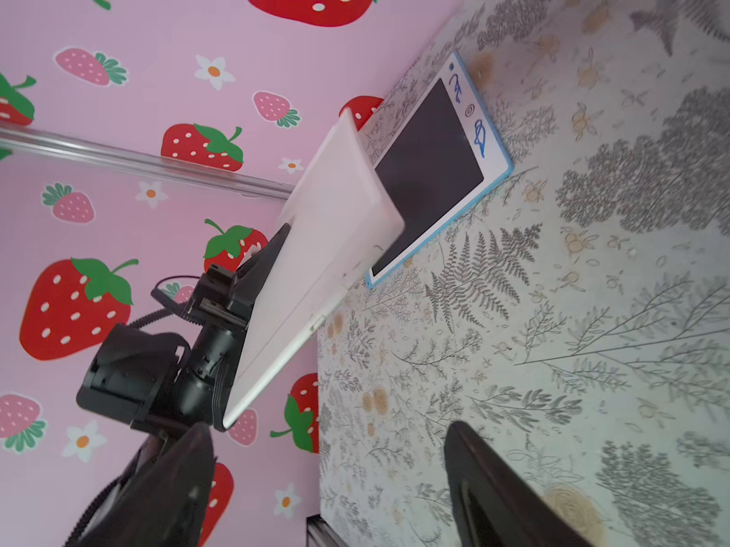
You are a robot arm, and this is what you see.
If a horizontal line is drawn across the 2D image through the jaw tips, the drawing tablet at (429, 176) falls above it.
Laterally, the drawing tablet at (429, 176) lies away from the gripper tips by 0.14 m right.
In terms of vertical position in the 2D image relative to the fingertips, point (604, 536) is further down.
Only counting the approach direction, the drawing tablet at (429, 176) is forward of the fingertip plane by 0.38 m.
